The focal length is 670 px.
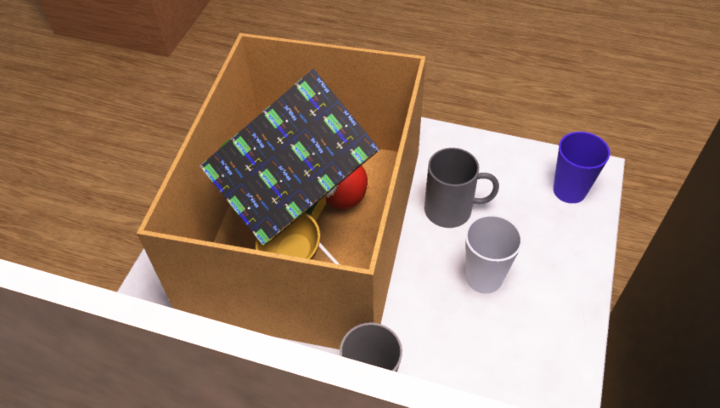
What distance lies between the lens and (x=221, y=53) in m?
2.359

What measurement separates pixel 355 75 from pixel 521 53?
1399 millimetres

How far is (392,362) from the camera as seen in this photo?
2.975 feet

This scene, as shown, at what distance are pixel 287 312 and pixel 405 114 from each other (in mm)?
405

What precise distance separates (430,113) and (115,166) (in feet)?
3.243

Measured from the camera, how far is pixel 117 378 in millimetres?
579

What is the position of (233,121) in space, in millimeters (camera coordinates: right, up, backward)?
(-206, 134, -1090)

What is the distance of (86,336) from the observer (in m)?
0.516

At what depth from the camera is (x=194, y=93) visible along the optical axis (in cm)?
223.4

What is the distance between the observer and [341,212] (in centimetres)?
112.3

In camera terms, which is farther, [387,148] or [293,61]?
[387,148]

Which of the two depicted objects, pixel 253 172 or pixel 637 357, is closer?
pixel 253 172

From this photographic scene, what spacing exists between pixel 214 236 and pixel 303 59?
0.319m

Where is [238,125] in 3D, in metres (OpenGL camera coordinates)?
(-0.202, 0.130, -1.117)

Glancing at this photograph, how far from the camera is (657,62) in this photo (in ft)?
7.491

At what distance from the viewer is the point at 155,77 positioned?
2287 millimetres

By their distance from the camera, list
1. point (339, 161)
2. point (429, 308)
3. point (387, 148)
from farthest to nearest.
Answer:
point (387, 148) > point (429, 308) > point (339, 161)
